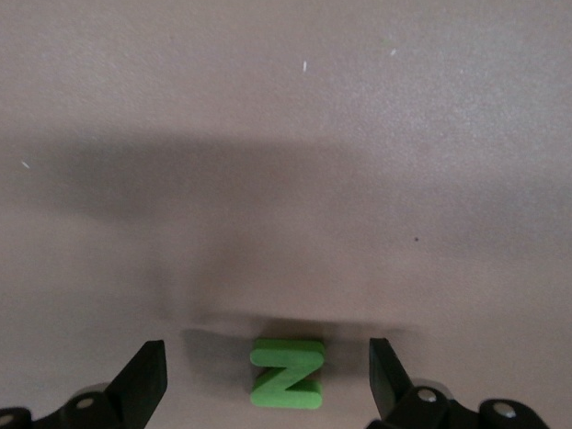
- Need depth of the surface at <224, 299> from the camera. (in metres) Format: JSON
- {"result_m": 0.154}
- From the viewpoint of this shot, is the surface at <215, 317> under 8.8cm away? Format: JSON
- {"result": false}
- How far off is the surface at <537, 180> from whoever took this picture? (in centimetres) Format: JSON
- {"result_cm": 13.8}
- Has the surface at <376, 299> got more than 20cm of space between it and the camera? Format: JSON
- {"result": false}
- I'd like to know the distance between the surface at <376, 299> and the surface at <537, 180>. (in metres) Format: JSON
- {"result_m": 0.079}
